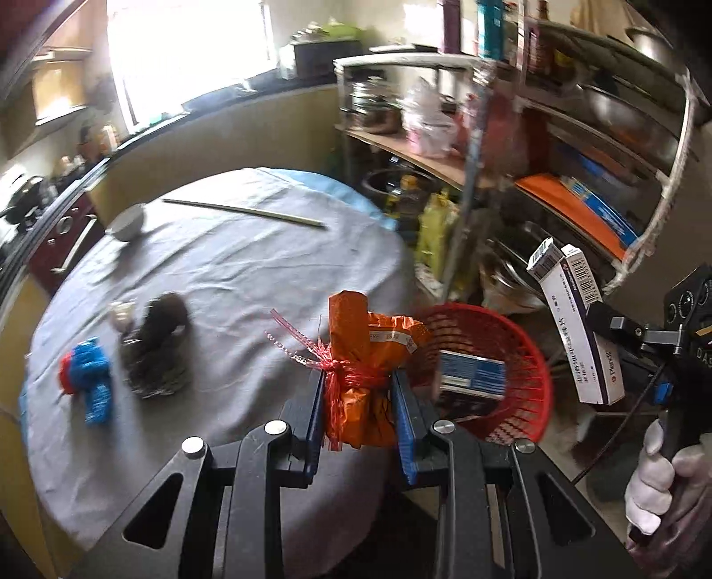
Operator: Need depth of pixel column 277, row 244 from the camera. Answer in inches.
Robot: 15.9 in
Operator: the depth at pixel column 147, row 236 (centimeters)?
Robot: 47.9 cm
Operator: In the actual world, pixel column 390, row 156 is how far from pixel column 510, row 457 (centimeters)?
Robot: 127.2 cm
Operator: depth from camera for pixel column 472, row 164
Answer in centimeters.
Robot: 48.3 cm
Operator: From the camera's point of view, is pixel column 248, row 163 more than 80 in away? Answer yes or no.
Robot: no
